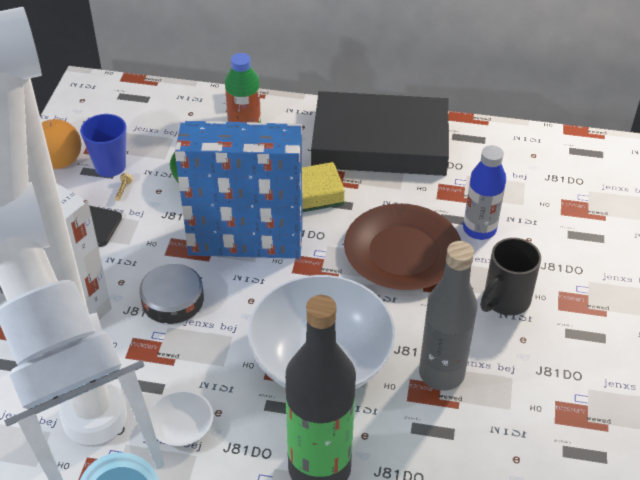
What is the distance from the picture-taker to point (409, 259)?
1.47 meters

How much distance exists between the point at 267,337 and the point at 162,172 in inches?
14.94

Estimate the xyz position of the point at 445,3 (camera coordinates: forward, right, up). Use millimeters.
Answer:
(1737, 210, 396)

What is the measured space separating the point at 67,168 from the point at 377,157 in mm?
479

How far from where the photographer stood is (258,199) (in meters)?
1.39

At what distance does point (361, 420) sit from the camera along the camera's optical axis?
129.2 cm

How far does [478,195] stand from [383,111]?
0.27m

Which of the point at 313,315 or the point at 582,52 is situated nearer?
the point at 313,315

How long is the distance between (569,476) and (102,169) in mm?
814

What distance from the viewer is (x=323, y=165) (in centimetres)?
156.7

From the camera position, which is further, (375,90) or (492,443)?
(375,90)

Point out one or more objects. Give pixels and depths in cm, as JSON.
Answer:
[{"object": "bowl", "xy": [181, 417], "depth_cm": 128.8}]

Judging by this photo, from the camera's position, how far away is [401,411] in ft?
4.27

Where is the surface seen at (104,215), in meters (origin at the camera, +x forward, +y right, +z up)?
(1.523, -0.317, 0.036)

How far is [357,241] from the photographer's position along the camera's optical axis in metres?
1.49

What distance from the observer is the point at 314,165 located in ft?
5.26

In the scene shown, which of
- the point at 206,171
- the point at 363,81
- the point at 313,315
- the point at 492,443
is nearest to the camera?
the point at 313,315

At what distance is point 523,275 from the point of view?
1349mm
